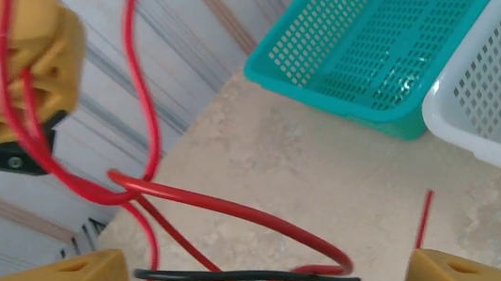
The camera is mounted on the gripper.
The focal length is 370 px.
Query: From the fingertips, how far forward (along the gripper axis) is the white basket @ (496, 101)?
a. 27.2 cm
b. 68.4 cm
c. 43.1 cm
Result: a
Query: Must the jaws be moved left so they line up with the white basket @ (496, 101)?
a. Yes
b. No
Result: b
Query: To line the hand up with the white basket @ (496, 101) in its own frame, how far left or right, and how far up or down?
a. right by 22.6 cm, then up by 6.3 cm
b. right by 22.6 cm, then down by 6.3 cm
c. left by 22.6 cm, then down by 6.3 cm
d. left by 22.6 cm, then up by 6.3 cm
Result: b
